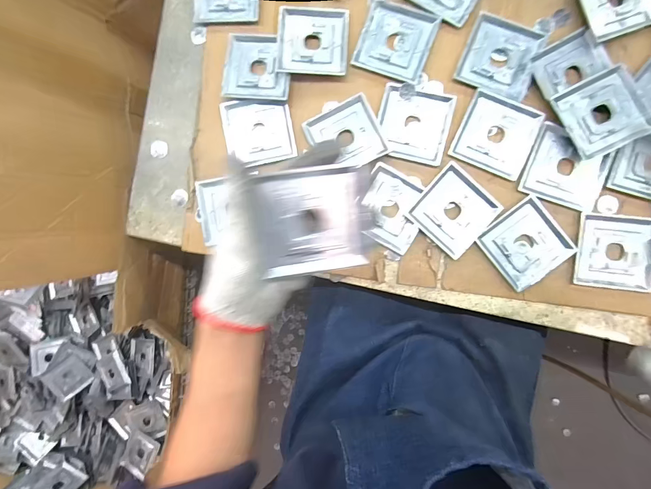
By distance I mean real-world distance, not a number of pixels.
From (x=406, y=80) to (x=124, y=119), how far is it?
477 millimetres

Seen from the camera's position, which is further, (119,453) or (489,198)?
(119,453)

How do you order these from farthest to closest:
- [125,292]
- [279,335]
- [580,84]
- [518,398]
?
[279,335], [125,292], [518,398], [580,84]

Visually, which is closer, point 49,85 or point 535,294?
point 535,294

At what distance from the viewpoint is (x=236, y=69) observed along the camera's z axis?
0.448m

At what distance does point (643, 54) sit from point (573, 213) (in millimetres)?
214

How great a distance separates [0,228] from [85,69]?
26.6cm

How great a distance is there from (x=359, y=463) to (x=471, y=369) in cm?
25.6

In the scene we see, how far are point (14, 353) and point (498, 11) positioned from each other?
124.1 cm

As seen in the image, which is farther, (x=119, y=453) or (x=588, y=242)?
(x=119, y=453)

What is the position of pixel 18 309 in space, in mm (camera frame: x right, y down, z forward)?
(-761, 161, 840)

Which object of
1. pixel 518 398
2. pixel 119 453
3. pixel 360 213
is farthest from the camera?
pixel 119 453

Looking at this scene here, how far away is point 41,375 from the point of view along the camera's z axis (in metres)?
0.835

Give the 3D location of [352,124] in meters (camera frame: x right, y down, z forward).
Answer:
(0.036, -0.158, 0.432)

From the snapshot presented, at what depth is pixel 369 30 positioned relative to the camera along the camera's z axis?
0.432 meters

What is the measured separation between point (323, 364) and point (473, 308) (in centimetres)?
21.4

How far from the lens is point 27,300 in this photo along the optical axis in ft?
2.802

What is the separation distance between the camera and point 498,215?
0.414 metres

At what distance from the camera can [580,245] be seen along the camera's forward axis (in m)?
0.403

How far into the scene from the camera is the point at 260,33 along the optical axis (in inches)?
17.59

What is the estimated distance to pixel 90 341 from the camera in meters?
0.861

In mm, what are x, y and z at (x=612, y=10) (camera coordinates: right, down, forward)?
(355, -288, 394)

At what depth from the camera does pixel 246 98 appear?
1.462 feet
